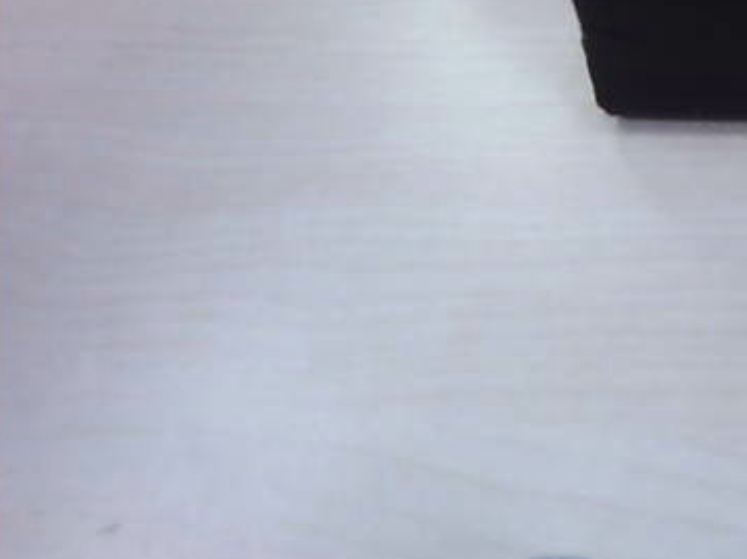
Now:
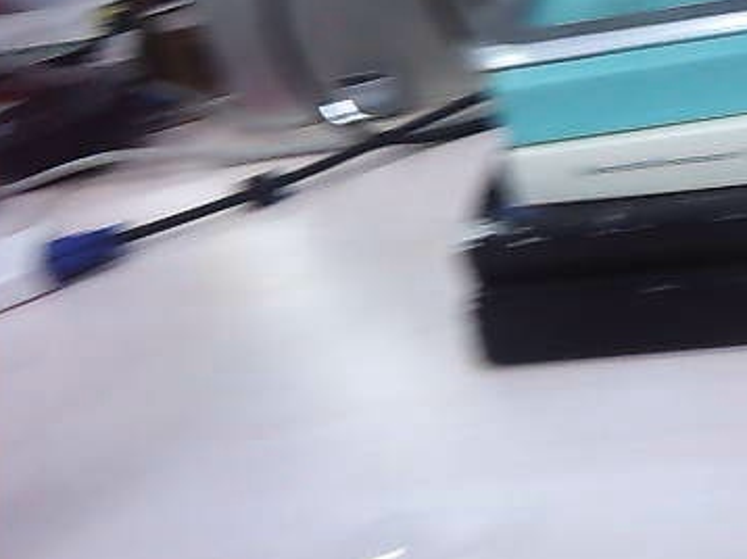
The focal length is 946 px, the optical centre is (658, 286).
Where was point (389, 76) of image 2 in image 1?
out of view
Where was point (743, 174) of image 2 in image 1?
out of view
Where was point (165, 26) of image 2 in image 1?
out of view
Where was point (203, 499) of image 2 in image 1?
[28, 352]
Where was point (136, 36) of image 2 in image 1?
out of view
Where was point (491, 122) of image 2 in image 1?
out of view
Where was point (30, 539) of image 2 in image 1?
out of view
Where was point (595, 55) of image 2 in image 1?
out of view
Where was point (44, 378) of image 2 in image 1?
out of view
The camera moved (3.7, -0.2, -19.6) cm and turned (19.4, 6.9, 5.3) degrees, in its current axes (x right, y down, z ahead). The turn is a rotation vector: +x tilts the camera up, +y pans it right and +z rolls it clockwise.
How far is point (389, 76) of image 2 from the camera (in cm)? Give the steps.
In image 1: out of view, so can't triangulate
Estimated depth ≈ 59.1 cm
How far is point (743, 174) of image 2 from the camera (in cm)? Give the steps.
In image 1: out of view, so can't triangulate
Estimated depth ≈ 33.9 cm
